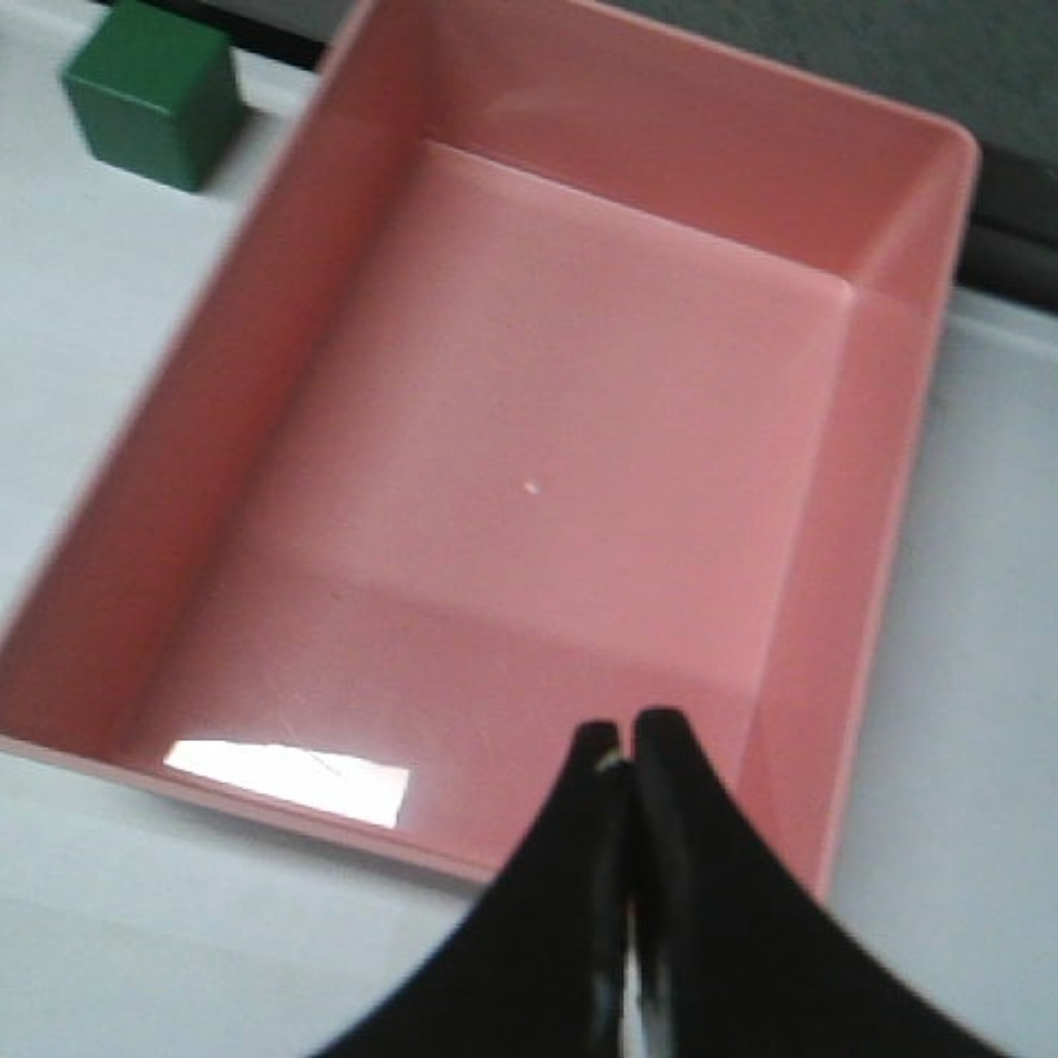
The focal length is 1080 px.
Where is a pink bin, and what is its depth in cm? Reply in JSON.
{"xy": [521, 441], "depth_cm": 44.8}
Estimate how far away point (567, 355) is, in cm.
46.8
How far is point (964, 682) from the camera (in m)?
0.448
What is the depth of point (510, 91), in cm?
45.4
